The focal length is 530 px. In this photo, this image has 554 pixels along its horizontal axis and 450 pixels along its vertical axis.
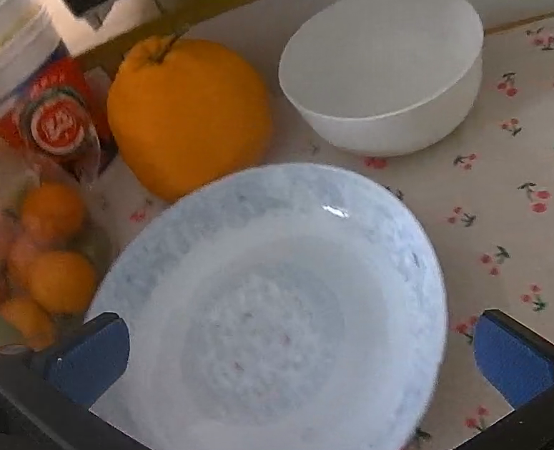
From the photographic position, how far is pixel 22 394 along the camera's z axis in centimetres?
7.5

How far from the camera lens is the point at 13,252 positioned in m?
0.273

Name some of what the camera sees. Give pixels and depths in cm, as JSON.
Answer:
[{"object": "pale blue plate", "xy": [273, 310], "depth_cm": 25.1}, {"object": "orange", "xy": [187, 124], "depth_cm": 26.8}]

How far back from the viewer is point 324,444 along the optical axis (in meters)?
0.201

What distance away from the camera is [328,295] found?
243 millimetres

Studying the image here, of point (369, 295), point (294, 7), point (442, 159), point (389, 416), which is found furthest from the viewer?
point (294, 7)

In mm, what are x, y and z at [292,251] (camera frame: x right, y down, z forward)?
(8, 13, 267)

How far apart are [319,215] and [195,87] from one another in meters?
0.091

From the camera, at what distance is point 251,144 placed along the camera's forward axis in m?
0.287

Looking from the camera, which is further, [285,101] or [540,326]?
[285,101]

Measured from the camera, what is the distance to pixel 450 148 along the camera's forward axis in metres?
0.267

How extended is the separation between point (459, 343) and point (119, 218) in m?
0.225

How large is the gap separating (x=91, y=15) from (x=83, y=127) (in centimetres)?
7.4

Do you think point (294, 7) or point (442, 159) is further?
point (294, 7)

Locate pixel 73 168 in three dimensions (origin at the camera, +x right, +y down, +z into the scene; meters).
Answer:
(-0.137, -0.036, 0.340)

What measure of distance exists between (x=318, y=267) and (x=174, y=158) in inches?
3.67

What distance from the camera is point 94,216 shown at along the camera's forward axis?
317 millimetres

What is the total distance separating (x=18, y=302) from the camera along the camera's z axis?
0.275 metres
